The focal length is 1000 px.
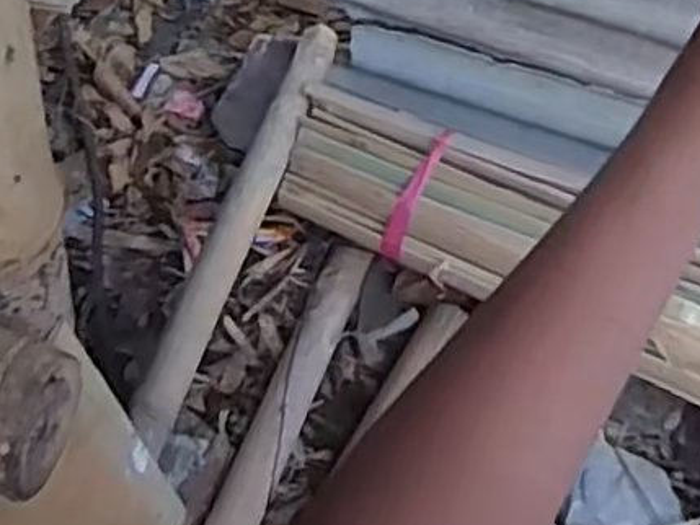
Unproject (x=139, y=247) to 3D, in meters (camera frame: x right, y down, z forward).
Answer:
(-0.244, -0.019, 1.144)

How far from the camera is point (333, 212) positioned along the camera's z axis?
43.06 inches

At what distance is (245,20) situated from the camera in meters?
1.36

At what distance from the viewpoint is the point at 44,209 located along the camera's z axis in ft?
1.66

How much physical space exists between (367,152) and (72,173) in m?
0.39

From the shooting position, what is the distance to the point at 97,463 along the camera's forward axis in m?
0.72

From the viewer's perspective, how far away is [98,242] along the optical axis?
1.13 m

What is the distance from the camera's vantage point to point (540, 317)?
345 mm

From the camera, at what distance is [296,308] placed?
1.11m

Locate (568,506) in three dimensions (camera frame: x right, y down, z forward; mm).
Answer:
(205, 227, 1009)

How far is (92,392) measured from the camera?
67.2cm

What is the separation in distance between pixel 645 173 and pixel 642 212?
0.50 inches

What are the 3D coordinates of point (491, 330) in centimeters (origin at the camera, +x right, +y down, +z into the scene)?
(4.8, 2.2, 35.5)

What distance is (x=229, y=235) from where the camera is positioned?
1005 millimetres
